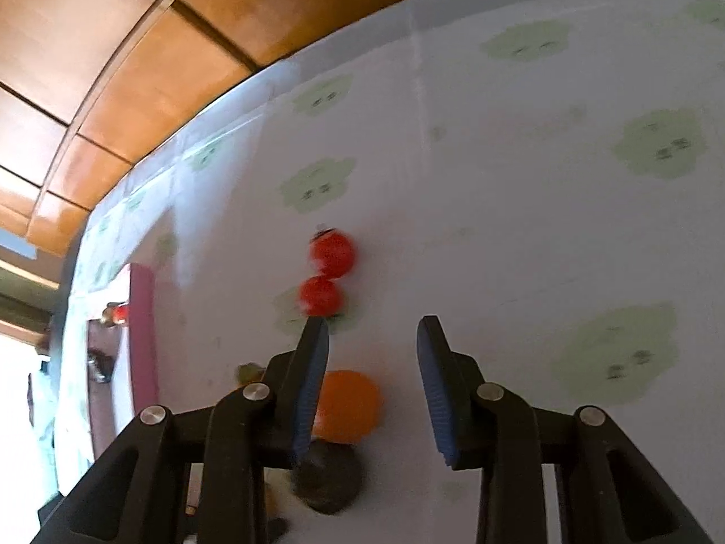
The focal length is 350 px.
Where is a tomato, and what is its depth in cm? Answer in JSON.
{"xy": [333, 252], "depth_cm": 20.7}
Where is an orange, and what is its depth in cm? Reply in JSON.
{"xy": [349, 408], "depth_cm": 15.4}
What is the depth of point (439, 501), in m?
0.138
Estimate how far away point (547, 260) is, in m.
0.161
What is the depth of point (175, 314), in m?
0.298
